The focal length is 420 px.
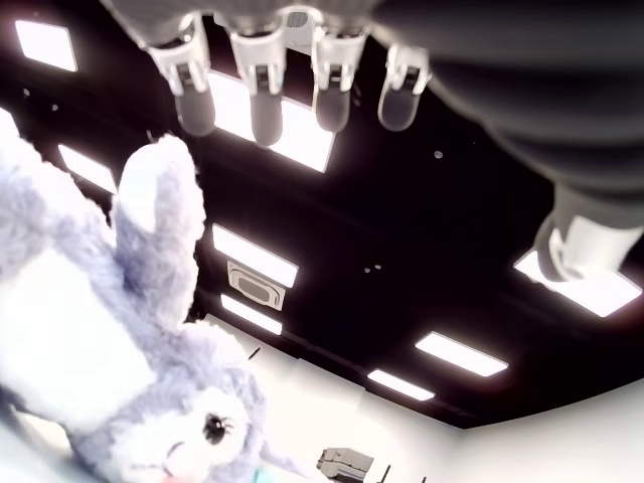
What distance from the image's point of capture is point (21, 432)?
127mm

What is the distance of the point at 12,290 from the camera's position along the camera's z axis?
11.4 cm

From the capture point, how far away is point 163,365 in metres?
0.167

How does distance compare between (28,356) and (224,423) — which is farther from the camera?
(224,423)

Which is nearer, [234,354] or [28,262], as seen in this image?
[28,262]

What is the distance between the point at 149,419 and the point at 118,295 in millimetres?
52

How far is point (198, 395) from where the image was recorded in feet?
0.556

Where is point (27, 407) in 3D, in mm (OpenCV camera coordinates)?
(-122, 69, 128)

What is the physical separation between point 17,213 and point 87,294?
0.047 metres

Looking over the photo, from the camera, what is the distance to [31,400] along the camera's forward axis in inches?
4.97

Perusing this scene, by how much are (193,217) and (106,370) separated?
2.85 inches

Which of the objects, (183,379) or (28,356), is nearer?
(28,356)

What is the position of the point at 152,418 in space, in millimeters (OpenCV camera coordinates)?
(-68, 71, 149)

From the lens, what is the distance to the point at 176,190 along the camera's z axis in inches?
5.82

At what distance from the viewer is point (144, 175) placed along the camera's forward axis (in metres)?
0.149

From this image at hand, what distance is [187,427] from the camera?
158 millimetres

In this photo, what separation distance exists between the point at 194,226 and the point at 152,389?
0.233 ft
